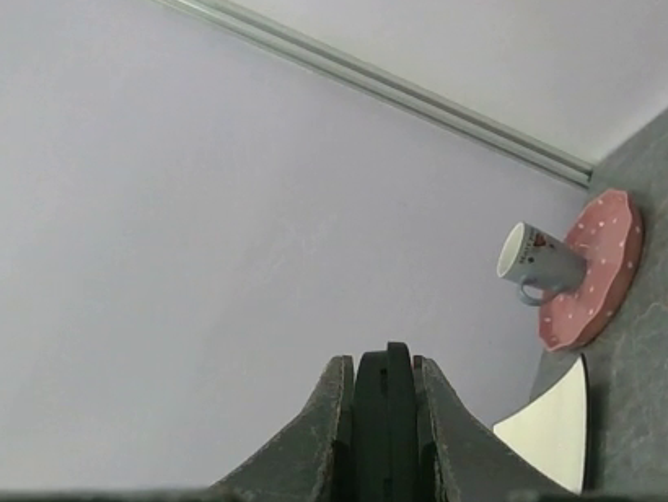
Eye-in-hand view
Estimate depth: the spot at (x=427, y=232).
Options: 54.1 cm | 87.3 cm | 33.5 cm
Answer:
87.3 cm
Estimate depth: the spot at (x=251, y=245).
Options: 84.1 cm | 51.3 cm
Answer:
84.1 cm
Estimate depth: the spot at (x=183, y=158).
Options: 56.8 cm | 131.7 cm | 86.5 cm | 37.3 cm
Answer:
86.5 cm
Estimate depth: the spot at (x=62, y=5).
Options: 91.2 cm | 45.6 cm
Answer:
91.2 cm
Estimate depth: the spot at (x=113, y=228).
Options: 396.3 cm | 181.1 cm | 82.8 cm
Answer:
82.8 cm
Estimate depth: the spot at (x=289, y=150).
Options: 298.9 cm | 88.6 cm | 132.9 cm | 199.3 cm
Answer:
88.6 cm
